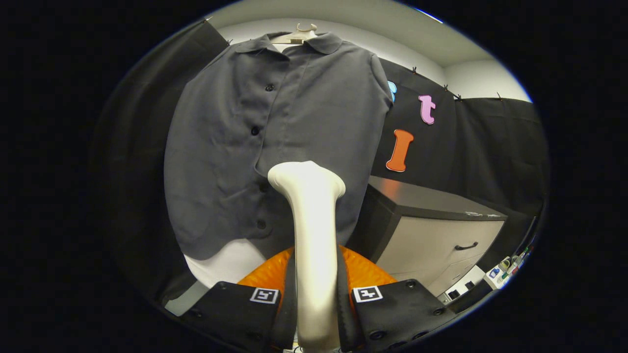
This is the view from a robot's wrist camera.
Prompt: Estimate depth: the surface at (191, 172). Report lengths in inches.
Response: 9.2 inches

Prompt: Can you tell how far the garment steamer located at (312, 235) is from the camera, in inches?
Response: 4.6 inches

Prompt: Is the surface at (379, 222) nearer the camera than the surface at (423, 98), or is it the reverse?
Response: the surface at (379, 222)

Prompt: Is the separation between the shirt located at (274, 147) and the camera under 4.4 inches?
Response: no

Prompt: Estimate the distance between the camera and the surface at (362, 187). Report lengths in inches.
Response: 10.6 inches

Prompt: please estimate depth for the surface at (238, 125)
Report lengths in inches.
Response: 9.6 inches

